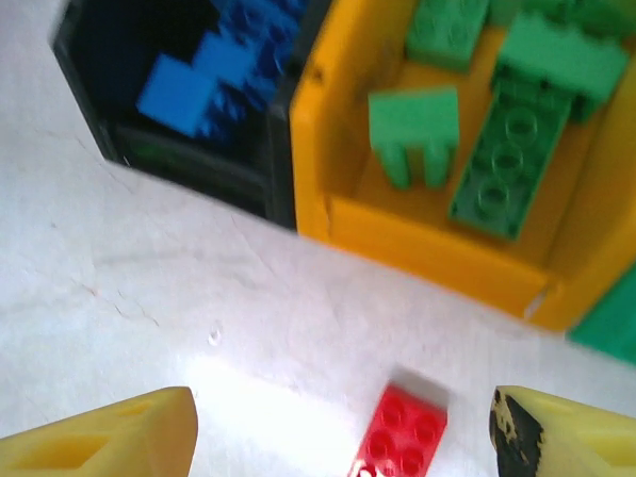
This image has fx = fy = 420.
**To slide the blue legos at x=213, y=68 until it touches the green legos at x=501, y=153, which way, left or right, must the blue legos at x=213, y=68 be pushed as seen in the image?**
Right.

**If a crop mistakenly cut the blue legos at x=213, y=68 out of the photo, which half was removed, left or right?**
Left.

